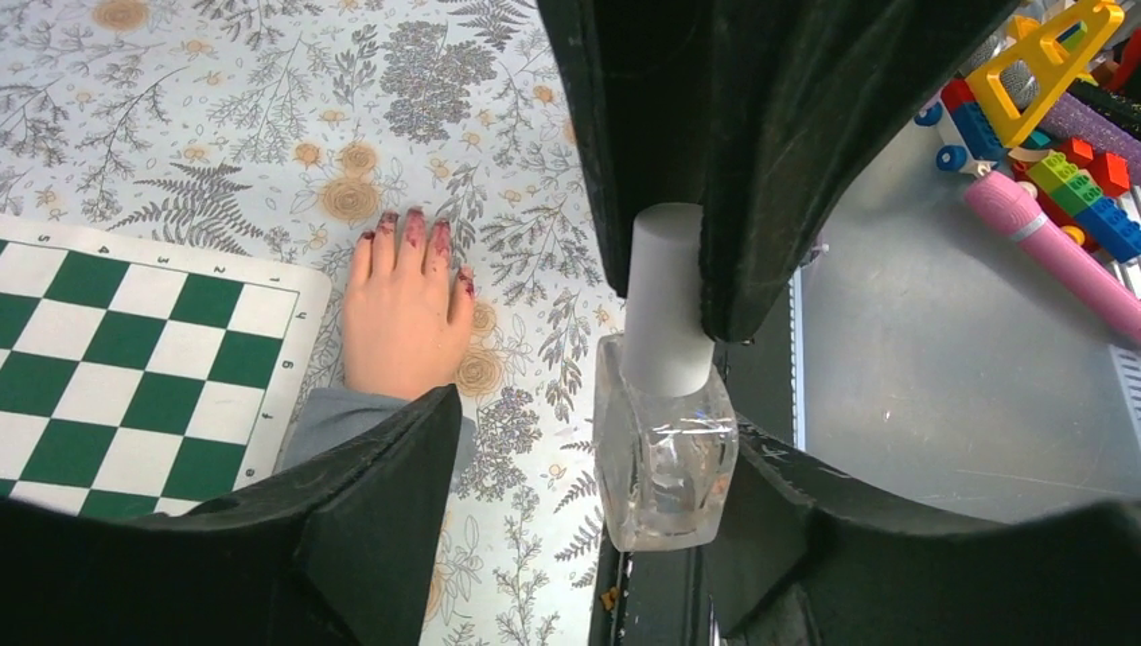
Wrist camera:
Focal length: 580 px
Prompt: From one position equally far from both, which of the white cap at pixel <668, 346> or the bottle at pixel <664, 409> would still fit entirely in the frame at a tighter zoom? Format: JSON
Response: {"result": "the white cap"}

Prompt: If both sat the same distance from one lamp, which of the white cap at pixel <668, 346> or the bottle at pixel <664, 409> would cast the smaller shadow? Format: JSON
Response: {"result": "the white cap"}

